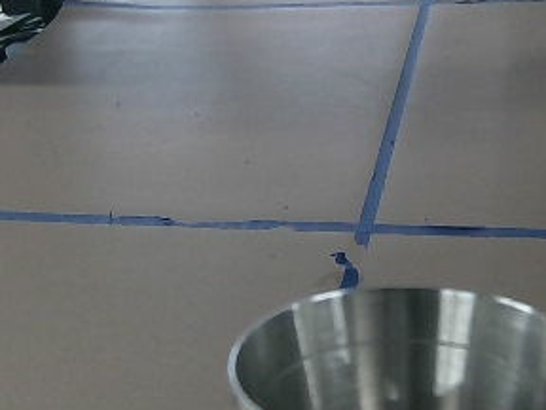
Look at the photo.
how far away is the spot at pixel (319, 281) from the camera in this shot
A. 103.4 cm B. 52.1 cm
B.
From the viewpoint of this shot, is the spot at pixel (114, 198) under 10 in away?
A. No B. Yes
A.
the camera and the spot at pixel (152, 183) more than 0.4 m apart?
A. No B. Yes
B.
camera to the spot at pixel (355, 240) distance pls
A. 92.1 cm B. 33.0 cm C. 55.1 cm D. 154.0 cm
C.
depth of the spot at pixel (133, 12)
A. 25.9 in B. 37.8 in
B.
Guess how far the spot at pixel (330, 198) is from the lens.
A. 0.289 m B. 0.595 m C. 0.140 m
B.
